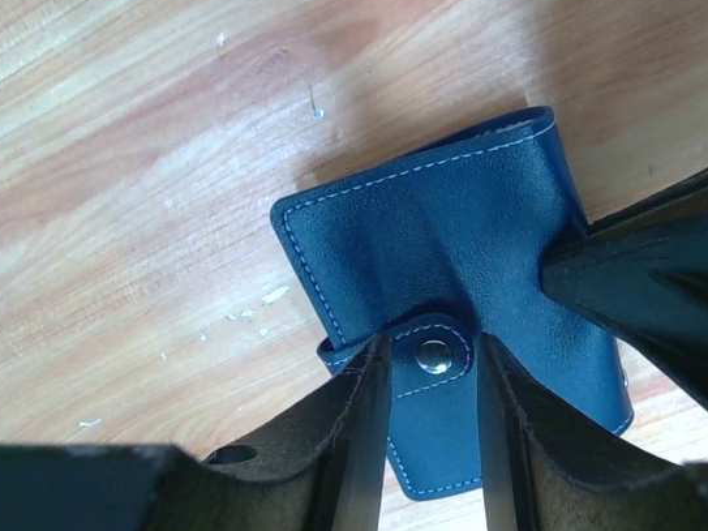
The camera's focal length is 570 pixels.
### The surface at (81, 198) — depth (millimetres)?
approx. 161mm

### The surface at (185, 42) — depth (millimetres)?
approx. 142mm

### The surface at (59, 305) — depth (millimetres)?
approx. 176mm

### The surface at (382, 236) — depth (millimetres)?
approx. 140mm

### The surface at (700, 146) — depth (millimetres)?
approx. 140mm

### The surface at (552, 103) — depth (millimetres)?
approx. 139mm

